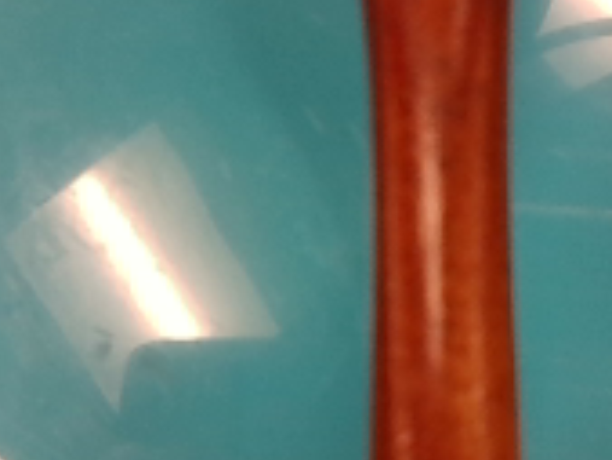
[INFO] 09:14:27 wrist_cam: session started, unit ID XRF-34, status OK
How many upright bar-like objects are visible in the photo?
There is one upright bar-like object.
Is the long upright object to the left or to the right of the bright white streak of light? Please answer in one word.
Right
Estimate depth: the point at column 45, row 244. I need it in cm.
14.4cm
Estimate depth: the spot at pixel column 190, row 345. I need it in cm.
14.0cm
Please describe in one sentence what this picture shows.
The picture shows a close view of a glossy reddish-brown bar, resembling a wooden handle, running vertically in front of a shiny teal surface that reflects bright light.
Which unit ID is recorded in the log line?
Unit ID XRF-34
